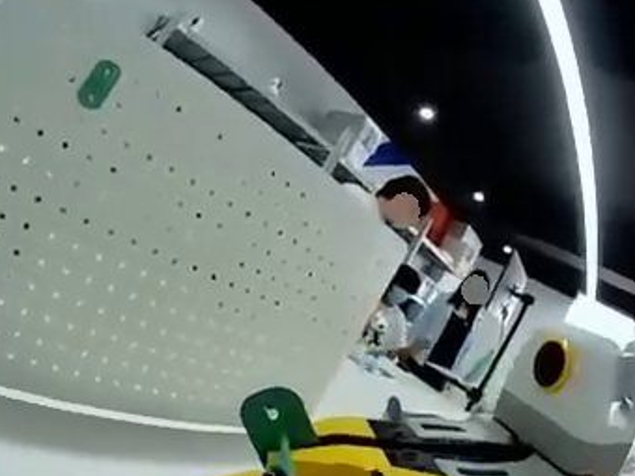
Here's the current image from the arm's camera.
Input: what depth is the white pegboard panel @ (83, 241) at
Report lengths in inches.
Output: Roughly 12.4 in
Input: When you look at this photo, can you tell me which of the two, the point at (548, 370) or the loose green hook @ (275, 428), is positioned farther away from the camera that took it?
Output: The point at (548, 370)
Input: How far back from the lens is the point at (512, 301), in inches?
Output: Roughly 85.5 in
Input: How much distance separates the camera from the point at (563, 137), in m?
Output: Roughly 2.889 m
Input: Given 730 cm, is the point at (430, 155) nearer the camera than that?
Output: Yes
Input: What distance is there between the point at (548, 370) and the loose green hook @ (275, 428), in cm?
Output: Roughly 13.0 cm
